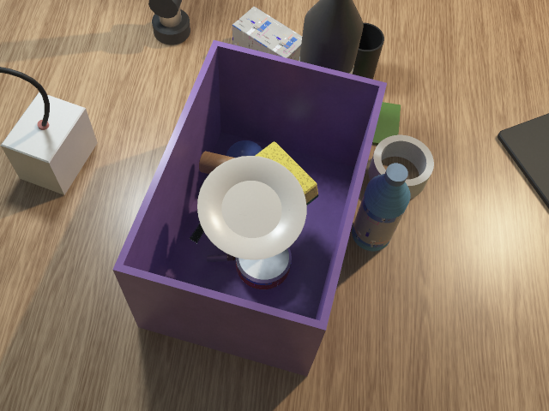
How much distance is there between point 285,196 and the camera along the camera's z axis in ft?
2.85

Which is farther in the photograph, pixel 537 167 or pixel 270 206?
pixel 537 167

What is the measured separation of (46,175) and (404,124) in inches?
24.37

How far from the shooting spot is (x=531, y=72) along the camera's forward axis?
1.22 m

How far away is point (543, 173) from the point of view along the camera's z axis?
3.602 feet

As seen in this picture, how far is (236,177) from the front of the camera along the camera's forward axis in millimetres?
868

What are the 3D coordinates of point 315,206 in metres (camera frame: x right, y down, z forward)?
(0.068, 0.002, 1.053)

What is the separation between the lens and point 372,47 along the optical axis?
1157mm

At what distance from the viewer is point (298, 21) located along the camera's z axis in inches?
49.40

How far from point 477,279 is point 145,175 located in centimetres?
56.8

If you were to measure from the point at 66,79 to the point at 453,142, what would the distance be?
0.71 m

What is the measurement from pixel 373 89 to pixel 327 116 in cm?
10.4

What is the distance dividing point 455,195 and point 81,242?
2.042ft

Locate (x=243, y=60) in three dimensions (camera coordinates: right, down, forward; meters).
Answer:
(-0.046, -0.214, 0.937)

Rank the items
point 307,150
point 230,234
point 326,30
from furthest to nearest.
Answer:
point 307,150, point 326,30, point 230,234

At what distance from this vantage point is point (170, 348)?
930mm

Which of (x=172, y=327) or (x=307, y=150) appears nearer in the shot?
(x=172, y=327)

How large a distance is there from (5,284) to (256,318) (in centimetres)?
43.8

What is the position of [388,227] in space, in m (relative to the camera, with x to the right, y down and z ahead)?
(0.170, 0.033, 0.949)

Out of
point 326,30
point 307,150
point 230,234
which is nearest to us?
point 230,234

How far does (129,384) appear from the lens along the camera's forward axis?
35.55 inches

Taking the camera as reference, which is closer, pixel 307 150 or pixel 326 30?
pixel 326 30

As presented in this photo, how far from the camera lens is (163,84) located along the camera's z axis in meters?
1.16
